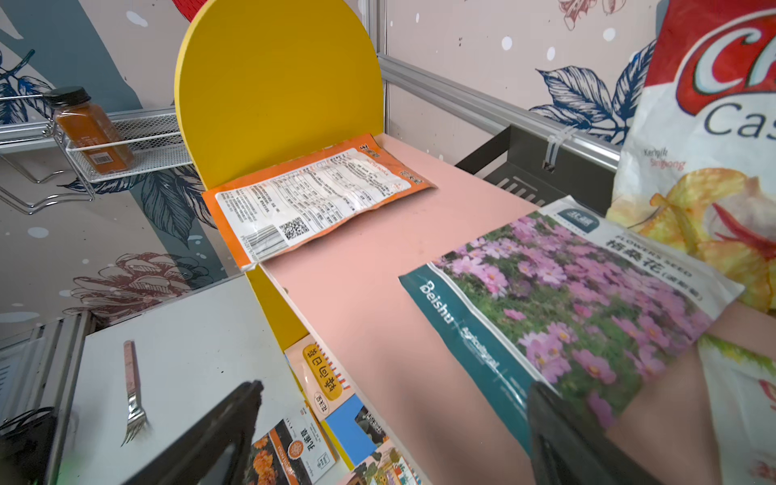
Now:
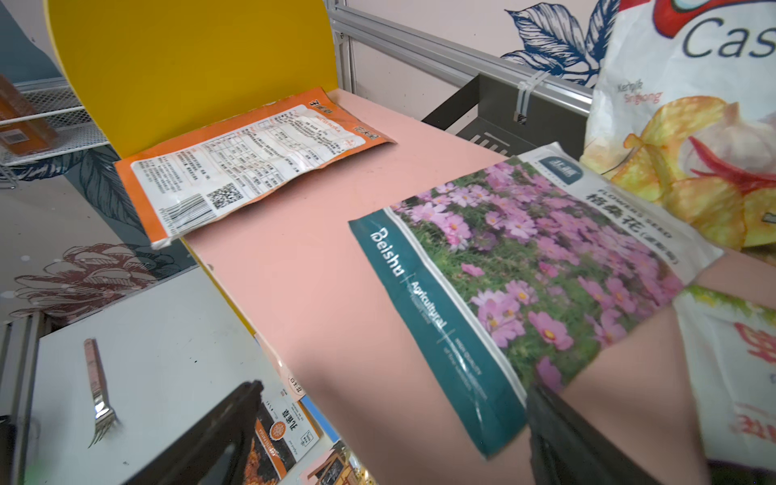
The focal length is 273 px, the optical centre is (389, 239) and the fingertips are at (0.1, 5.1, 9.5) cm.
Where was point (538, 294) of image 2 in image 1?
[578, 334]
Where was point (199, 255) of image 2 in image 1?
[274, 279]
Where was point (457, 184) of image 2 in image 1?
[488, 238]
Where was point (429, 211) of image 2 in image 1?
[468, 264]
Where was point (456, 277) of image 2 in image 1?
[501, 321]
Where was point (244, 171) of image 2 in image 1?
[309, 207]
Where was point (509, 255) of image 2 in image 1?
[545, 300]
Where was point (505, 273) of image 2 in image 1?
[544, 316]
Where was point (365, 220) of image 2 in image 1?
[412, 274]
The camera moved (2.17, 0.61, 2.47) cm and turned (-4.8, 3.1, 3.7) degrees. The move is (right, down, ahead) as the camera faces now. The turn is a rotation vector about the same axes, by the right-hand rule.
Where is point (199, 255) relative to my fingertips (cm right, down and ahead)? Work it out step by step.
Match in image 1: (274, 279)
Lens distortion: small
Without the rotation = (274, 279) rotated by (4.8, -3.1, -3.7) degrees = (260, 264)
Parallax in x = 260 - 199 = 61 px
Pixels from centre = 260 - 389 = -129 px
Depth = (focal length · move right - pixels from centre · move ahead) / parallax = (273 · 2.17 - (-129) · 2.47) / 61 = (592.41 - (-318.63)) / 61 = 911.04 / 61 = 14.9 cm
Right of the camera = (x - centre x) · depth / focal length = (199 - 389) · 14.9 / 273 = -10.4 cm
Down from the camera = (y - centre y) · depth / focal length = (255 - 239) · 14.9 / 273 = 0.9 cm
Offset = (right, down, depth) - fingertips = (-10.4, 0.9, 14.9) - (0.1, 5.1, 9.5) = (-10.5, -4.2, 5.4) cm
If I closed now, would that point be between the fingertips? no
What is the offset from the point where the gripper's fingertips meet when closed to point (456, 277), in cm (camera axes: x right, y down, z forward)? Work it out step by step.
Match in image 1: (501, 321)
Lens distortion: small
Without the rotation = (501, 321) rotated by (4.8, -3.1, -3.7) degrees = (486, 289)
Parallax in x = 486 - 456 = 30 px
Pixels from centre = 486 - 389 = 97 px
Depth = (focal length · move right - pixels from centre · move ahead) / parallax = (273 · 2.17 - 97 · 2.47) / 30 = (592.41 - 239.59) / 30 = 352.82 / 30 = 11.8 cm
Right of the camera = (x - centre x) · depth / focal length = (456 - 389) · 11.8 / 273 = 2.9 cm
Down from the camera = (y - centre y) · depth / focal length = (277 - 239) · 11.8 / 273 = 1.6 cm
Offset = (right, down, depth) - fingertips = (2.9, 1.6, 11.8) - (0.1, 5.1, 9.5) = (2.8, -3.5, 2.3) cm
If I closed now, would that point be between the fingertips? no
